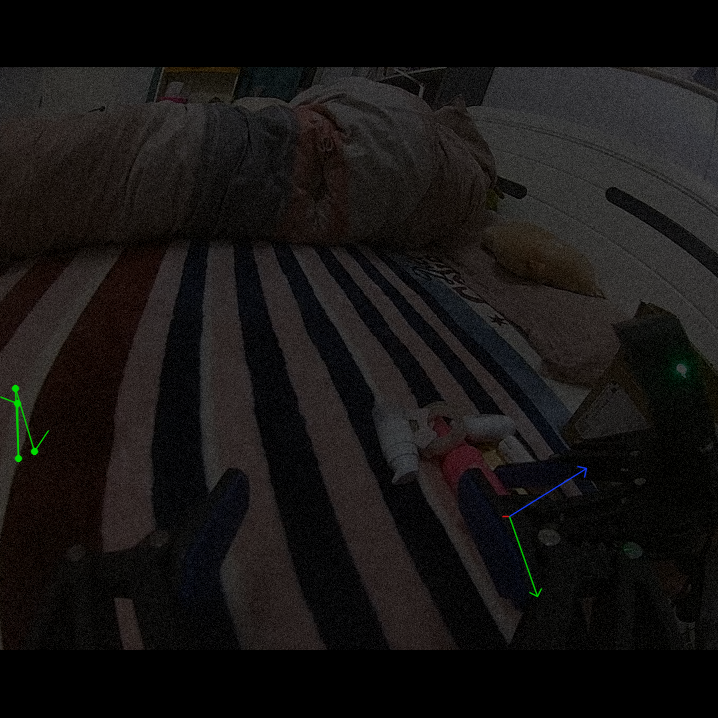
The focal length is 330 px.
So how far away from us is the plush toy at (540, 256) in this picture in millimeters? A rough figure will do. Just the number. 497
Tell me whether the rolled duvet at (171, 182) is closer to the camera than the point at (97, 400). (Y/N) N
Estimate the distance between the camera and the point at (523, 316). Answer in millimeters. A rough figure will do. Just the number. 484
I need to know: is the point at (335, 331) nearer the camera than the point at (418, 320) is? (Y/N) Y
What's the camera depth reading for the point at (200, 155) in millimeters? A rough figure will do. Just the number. 347
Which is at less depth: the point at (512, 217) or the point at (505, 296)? point at (505, 296)
